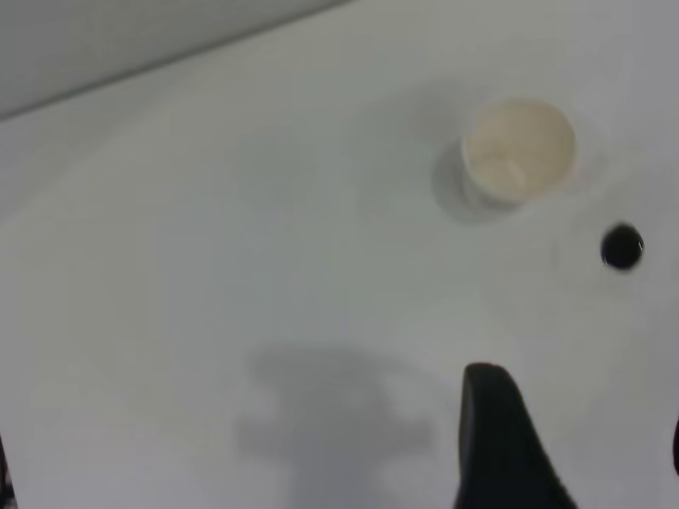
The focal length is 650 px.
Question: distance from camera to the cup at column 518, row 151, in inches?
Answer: I'd say 24.0 in.

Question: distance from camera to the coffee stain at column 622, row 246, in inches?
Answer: I'd say 24.2 in.

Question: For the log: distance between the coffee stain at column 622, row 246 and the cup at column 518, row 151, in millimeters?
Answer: Close to 133 mm.

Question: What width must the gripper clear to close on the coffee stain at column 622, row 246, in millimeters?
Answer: I'd say 39 mm.

